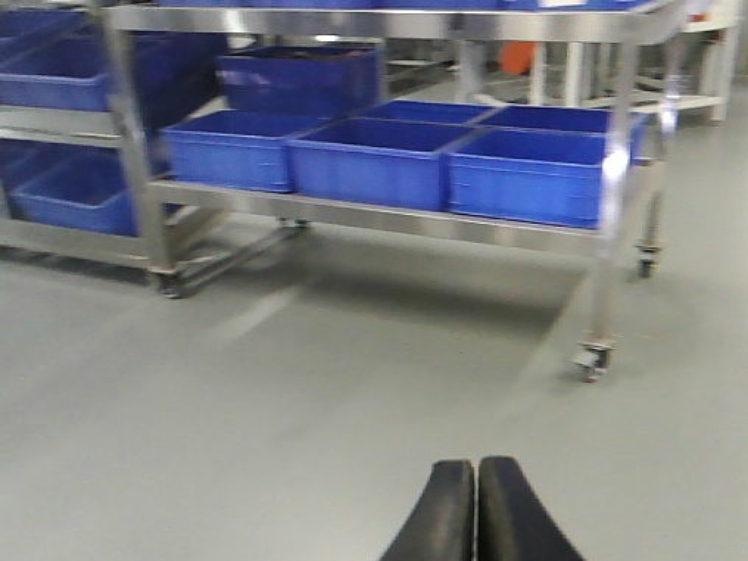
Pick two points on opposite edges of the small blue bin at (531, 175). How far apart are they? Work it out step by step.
Actual size ~ 39.4 cm
Opposite edges: (451, 168), (599, 181)
Size in the image = sqrt((599 - 451)**2 + (181 - 168)**2) = 149 px
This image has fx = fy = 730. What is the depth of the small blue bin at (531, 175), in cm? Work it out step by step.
Depth = focal length * actual size / size in the image = 730 * 39.4 / 149 = 193.0 cm
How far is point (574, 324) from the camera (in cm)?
221.4
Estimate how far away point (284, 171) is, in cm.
216.3
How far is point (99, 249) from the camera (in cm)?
254.2
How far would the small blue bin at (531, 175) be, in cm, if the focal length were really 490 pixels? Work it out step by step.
Depth = focal length * actual size / size in the image = 490 * 39.4 / 149 = 129.6 cm
